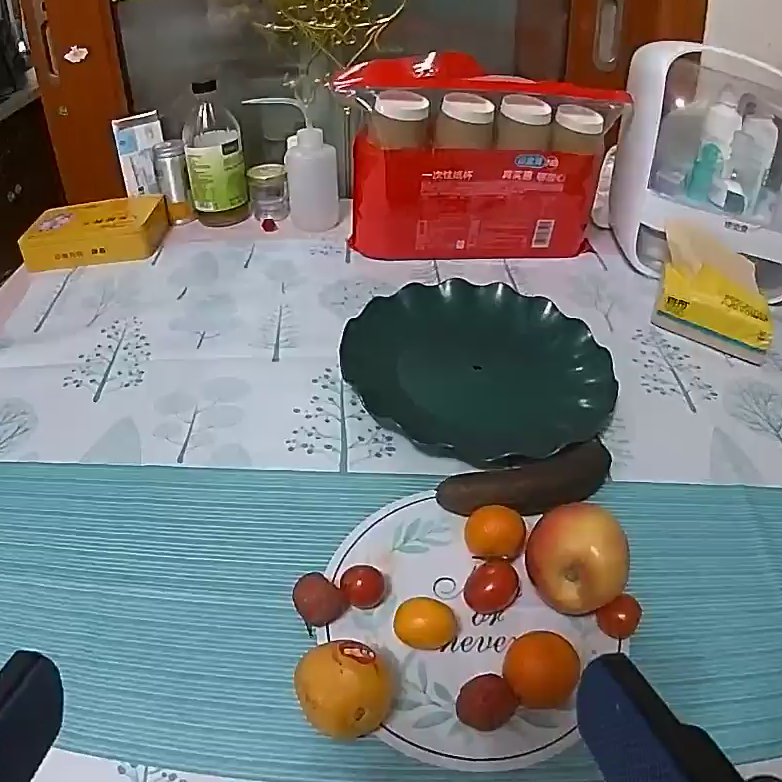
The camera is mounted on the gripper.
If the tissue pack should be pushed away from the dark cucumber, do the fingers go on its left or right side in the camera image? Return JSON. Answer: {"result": "left"}
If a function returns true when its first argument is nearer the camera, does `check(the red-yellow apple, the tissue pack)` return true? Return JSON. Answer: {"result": "yes"}
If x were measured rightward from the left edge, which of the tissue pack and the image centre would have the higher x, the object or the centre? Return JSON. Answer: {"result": "the object"}
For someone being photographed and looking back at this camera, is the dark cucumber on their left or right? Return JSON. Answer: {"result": "left"}
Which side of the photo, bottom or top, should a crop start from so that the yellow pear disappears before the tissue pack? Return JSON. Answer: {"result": "bottom"}
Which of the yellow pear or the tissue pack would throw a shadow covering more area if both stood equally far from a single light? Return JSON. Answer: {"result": "the tissue pack"}
